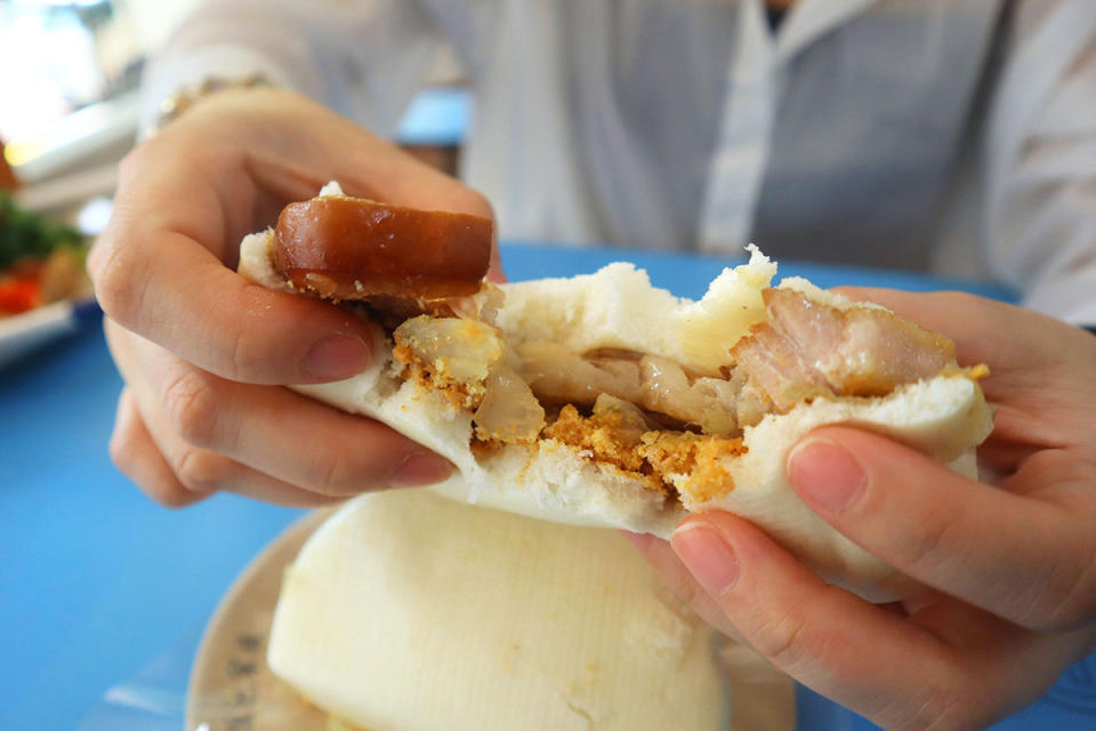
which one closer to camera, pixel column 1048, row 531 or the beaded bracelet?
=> pixel column 1048, row 531
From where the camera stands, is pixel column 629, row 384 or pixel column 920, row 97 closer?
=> pixel column 629, row 384
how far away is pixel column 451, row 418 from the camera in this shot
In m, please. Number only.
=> 0.116
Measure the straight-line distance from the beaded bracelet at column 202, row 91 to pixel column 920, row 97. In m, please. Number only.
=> 0.212
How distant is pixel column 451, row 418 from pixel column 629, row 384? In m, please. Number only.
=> 0.025
